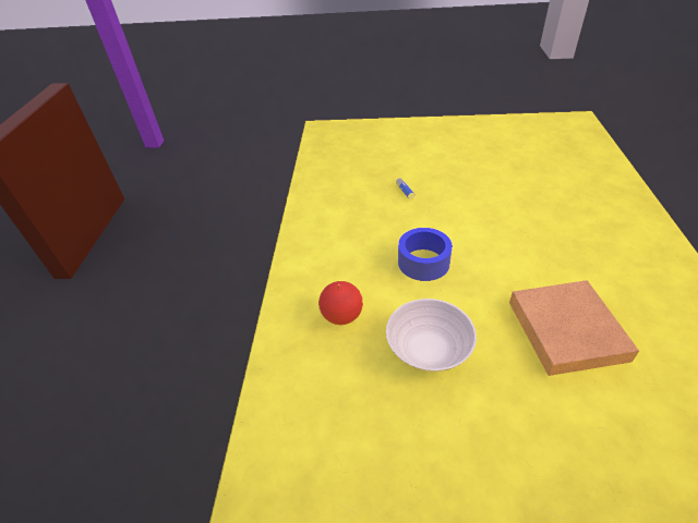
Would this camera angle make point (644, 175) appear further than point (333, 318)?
Yes

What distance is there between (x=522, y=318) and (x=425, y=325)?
0.530 ft

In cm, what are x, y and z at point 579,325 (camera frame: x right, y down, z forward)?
(37.0, 10.2, 73.0)

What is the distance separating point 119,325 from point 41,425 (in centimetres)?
42.3

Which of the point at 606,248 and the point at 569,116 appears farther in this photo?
the point at 569,116

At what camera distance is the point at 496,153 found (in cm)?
117.4

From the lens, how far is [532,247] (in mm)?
911

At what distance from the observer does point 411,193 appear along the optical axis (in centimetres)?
104.2

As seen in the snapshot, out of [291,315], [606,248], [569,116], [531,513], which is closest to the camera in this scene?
[531,513]

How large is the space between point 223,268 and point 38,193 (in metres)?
0.76

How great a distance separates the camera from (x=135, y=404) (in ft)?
5.01

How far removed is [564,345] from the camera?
704 millimetres

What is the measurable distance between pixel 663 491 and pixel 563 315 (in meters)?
0.27

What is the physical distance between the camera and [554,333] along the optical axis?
0.72m

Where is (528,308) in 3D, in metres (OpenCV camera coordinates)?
(0.299, 0.079, 0.760)

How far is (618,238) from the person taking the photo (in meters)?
0.92

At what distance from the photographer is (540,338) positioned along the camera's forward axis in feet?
2.35
